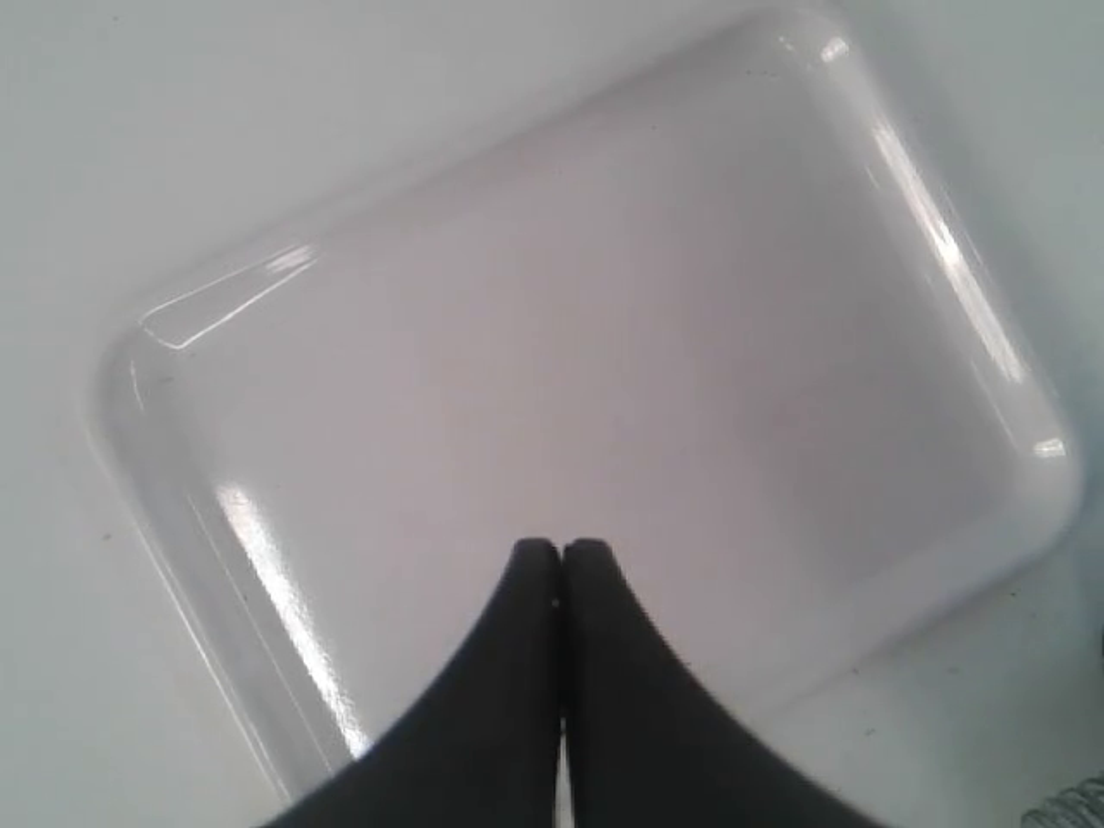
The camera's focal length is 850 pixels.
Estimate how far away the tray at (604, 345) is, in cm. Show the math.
Real size: about 27.2 cm
Edges: (192, 617), (985, 269)
Size in the image = sqrt((985 - 192)^2 + (617 - 269)^2) = 866 px
Depth = focal length * real size / size in the image = 850 * 27.2 / 866 = 26.7 cm
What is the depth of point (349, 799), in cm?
6.2
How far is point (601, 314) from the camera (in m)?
0.271
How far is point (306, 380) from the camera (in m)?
0.265
